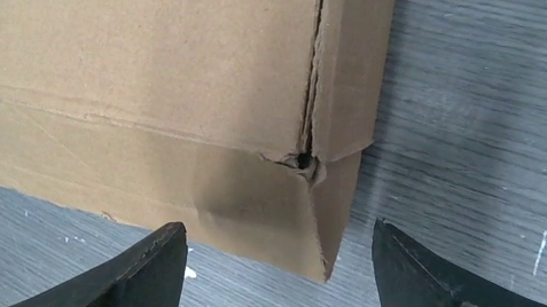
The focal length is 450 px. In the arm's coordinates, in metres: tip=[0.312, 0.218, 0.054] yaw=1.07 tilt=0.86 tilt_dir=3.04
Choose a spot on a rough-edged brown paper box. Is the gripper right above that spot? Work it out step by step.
Rough-edged brown paper box: pixel (148, 61)
Spot straight below the gripper: (275, 229)
Offset right in the image ≈ -0.031 m
Offset up in the image ≈ 0.054 m
Image right, in the arm's axes = (cos(yaw), sin(yaw)) = (cos(1.07), sin(1.07)) = (0.480, 0.877)
Image up, in the arm's axes = (-sin(yaw), cos(yaw)) = (-0.877, 0.480)
Move = offset right · image right + offset up · image up = -0.031 · (0.480, 0.877) + 0.054 · (-0.877, 0.480) = (-0.062, -0.001) m
New position = tip + move = (0.312, 0.218) + (-0.062, -0.001) = (0.250, 0.217) m
Length of the move = √((-0.062)² + (-0.001)²) = 0.062 m
Lined up (within 0.02 m)? 0.062 ≥ 0.02, so no
